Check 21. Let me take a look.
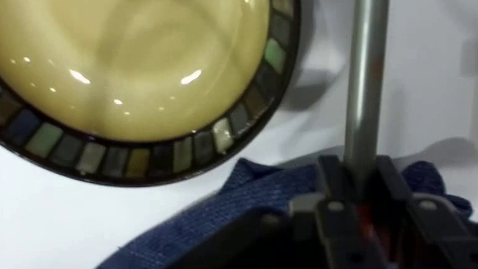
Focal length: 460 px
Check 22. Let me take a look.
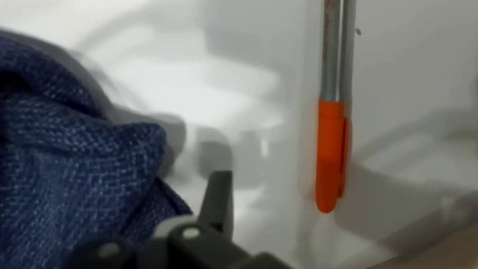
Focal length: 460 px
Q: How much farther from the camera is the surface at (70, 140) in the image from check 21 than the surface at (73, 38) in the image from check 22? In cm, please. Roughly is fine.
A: 4 cm
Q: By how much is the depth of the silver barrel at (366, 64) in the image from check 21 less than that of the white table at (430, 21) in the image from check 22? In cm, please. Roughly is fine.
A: 7 cm
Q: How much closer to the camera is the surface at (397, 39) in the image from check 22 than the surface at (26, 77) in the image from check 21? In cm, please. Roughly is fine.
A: 6 cm
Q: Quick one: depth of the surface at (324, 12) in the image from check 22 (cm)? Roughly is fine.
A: around 21 cm
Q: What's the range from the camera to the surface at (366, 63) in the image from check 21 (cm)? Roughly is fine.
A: around 14 cm
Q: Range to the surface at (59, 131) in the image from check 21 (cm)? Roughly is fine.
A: around 27 cm
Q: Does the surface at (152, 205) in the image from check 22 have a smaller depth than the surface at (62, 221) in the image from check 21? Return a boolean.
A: true
